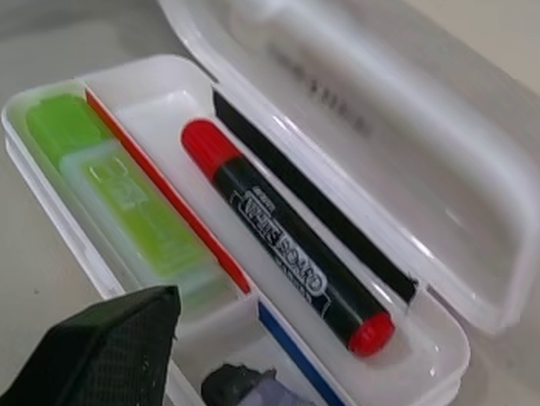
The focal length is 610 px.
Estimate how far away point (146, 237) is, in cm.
21.0
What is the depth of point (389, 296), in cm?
21.7
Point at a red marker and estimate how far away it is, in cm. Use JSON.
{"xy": [348, 307], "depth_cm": 20.1}
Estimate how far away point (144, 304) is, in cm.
8.9
